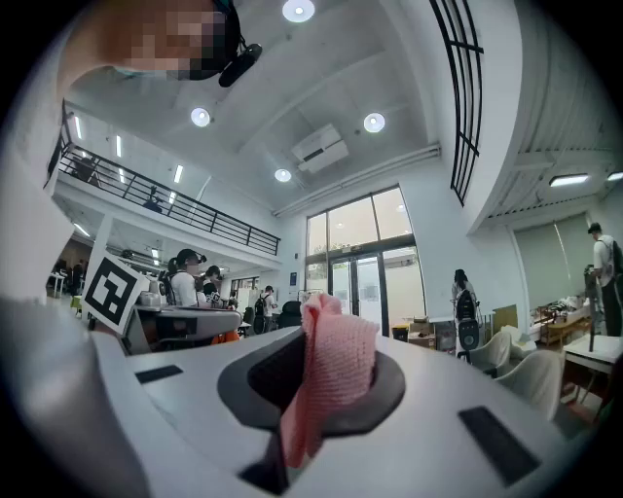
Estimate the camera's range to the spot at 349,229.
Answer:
4743 millimeters
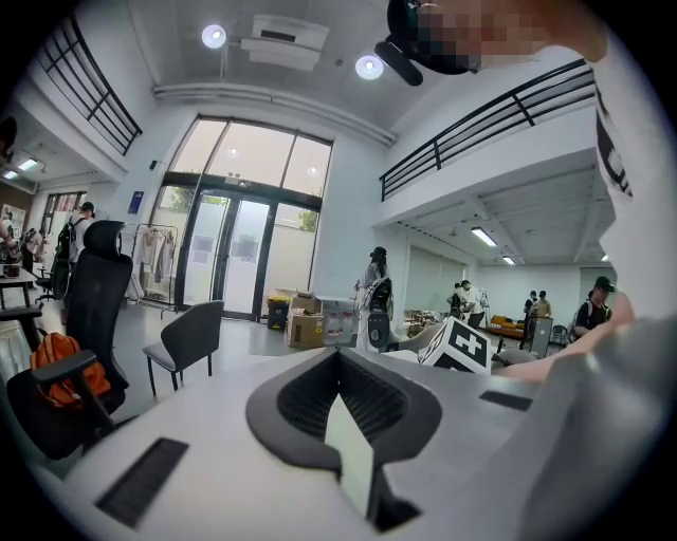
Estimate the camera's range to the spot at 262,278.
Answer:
2993 millimeters
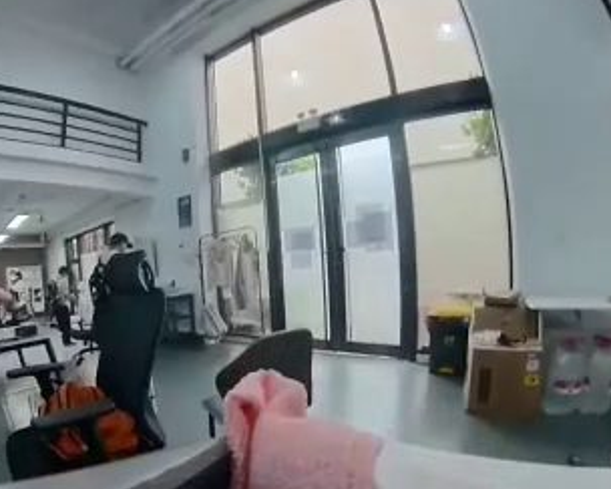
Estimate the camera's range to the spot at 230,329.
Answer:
4055 millimeters
